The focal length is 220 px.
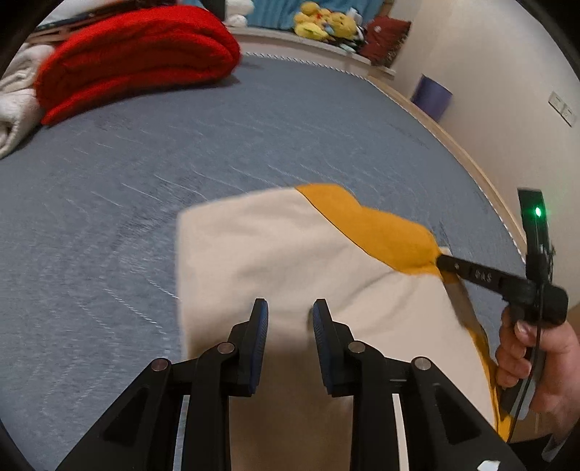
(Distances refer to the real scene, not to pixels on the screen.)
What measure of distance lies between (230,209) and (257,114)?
31.0 centimetres

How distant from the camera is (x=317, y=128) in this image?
42.3cm

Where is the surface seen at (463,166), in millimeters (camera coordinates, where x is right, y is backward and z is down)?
(674, -628, -309)

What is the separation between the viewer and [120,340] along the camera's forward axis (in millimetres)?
131

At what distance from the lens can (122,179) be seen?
211 mm

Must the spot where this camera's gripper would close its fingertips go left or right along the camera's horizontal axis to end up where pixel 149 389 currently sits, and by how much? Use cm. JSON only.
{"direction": "left", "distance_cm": 4.5}

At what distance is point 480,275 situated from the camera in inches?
5.58

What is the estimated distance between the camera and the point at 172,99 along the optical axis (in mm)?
368

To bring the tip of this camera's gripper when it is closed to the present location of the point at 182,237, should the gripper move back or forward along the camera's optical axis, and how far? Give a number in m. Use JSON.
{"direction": "forward", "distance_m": 0.046}

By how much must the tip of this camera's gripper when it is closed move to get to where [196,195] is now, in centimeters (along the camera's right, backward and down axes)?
(-10.1, -9.7, -9.1)

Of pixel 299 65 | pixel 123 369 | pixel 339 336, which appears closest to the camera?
pixel 339 336

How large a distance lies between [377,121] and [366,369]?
710mm

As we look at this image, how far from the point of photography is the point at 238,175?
26.4cm

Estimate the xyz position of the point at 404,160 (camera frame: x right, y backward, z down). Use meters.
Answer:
(0.279, -0.463, -0.208)

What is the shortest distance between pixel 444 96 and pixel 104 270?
147.3 centimetres

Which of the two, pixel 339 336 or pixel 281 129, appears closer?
pixel 339 336

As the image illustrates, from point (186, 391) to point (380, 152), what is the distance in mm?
524

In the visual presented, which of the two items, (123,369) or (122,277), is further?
(122,277)

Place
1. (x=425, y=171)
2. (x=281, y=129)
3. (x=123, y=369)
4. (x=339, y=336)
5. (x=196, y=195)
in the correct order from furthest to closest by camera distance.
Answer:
(x=425, y=171) > (x=281, y=129) > (x=196, y=195) > (x=123, y=369) > (x=339, y=336)

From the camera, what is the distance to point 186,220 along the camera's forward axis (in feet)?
0.600

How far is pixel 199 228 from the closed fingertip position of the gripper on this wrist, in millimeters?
104

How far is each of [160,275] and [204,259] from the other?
50 mm

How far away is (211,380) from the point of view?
0.060 meters

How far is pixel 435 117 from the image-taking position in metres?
0.902

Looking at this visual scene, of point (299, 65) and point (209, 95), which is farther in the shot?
point (299, 65)

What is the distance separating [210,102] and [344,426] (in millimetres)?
552

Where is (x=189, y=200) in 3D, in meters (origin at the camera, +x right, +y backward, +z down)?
(-0.107, -0.221, -0.049)
